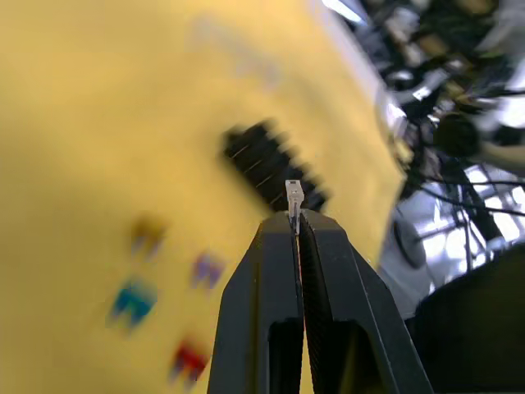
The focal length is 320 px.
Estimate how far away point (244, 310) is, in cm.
6.1
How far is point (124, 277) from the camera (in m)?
0.17
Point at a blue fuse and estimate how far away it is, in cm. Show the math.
Pixel: (135, 300)
Edges: (117, 297), (149, 312)
Apparent size = sqrt((149 - 117)**2 + (312 - 297)**2) = 35 px
Physical size ~ 1.8 cm
Distance from the camera = focal length * physical size / apparent size = 320 * 1.8 / 35 = 16.5 cm
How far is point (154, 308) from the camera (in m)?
0.18
